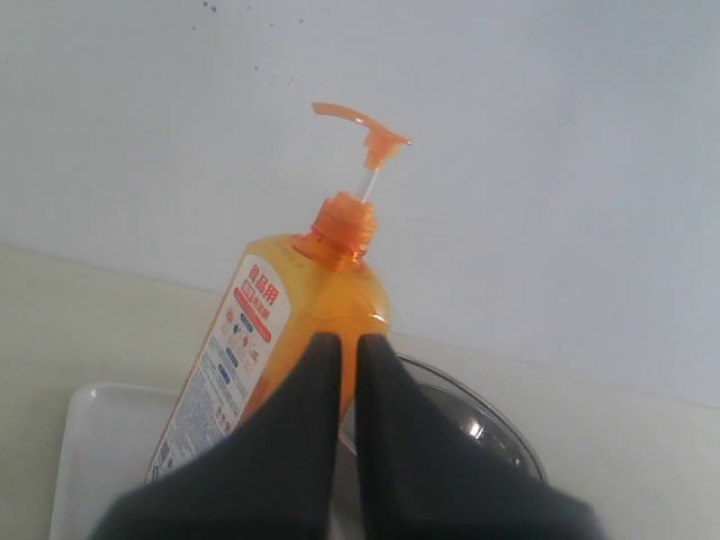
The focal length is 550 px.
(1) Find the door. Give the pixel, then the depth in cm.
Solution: I can't see the door here.
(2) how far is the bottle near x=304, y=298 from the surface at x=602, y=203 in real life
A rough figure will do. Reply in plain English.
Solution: The bottle near x=304, y=298 lies at a distance from the surface at x=602, y=203 of about 66 centimeters.
